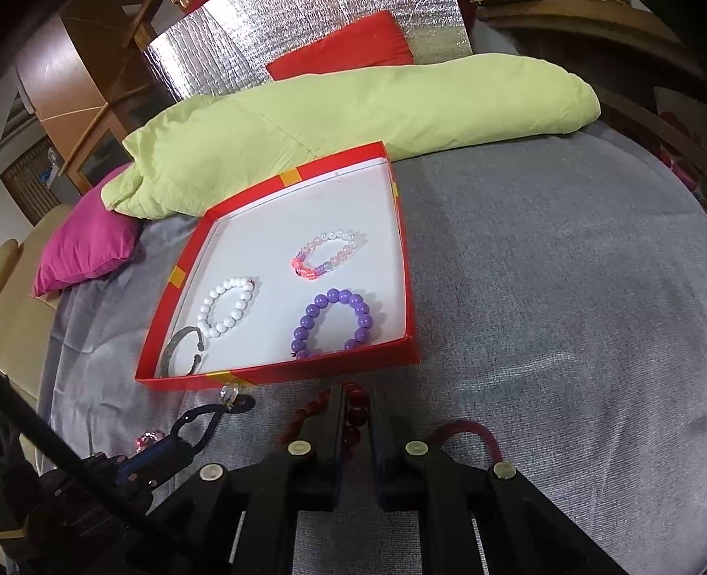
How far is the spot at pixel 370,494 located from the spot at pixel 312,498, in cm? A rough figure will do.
8 centimeters
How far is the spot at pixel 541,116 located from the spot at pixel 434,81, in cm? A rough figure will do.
14 centimeters
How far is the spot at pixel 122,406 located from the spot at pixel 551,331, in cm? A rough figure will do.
41 centimeters
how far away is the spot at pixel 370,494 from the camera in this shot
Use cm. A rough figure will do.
12 centimeters
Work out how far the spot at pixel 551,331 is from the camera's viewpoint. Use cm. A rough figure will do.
14 centimeters
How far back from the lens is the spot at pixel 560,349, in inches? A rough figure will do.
5 inches
